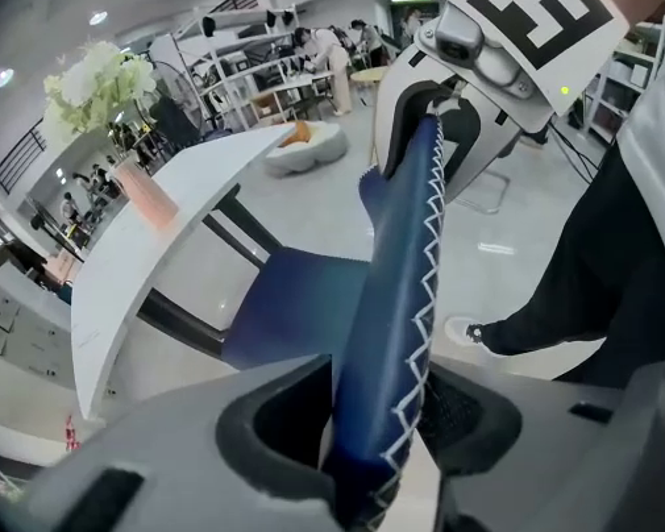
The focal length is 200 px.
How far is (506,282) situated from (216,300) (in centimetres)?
166.5

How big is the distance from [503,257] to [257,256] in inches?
58.57

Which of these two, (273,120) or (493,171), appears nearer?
(493,171)

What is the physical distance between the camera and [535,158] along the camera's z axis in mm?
1112

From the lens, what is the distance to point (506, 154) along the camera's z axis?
2.136 ft

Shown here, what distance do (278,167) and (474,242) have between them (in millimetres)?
1669

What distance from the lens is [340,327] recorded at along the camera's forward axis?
0.462 meters

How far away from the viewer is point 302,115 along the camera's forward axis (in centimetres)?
249.0

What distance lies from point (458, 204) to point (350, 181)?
82.8 cm

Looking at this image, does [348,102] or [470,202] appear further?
[348,102]

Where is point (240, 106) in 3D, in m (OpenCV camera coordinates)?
(-1.213, -1.942, 1.980)

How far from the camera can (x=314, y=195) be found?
1.501 meters

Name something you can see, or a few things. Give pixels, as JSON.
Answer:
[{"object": "backrest", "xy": [400, 291]}]

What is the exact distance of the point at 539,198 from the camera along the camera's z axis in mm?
913

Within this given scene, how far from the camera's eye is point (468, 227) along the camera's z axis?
979 mm

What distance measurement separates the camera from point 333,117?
8.071 feet

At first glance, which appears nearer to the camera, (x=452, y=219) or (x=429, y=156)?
(x=429, y=156)

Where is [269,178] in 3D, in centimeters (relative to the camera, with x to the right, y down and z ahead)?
(-64.7, -86.1, 187.1)
